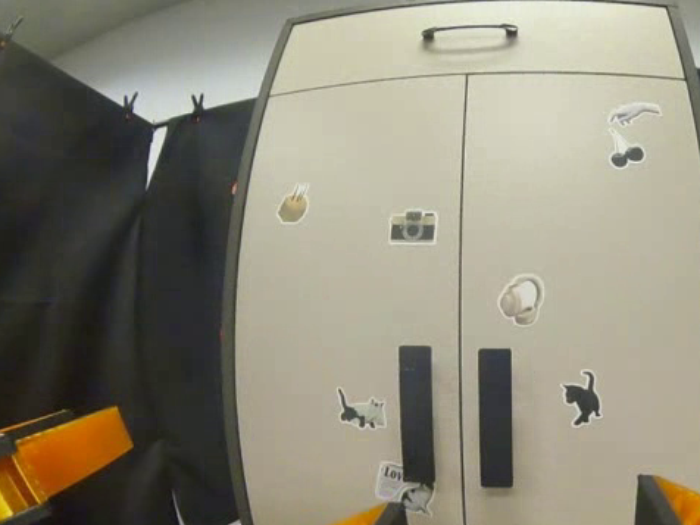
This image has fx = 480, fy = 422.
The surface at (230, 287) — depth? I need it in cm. Depth: 53.1 centimetres.
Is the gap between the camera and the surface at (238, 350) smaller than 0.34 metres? Nope.
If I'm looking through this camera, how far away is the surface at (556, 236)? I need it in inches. Somewhere near 16.4 inches.
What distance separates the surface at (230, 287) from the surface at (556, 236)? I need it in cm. Roughly 35.9 centimetres in a straight line.
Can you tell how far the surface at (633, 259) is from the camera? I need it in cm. Roughly 38.4 centimetres.
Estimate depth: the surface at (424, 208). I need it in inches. I'd say 18.6 inches.
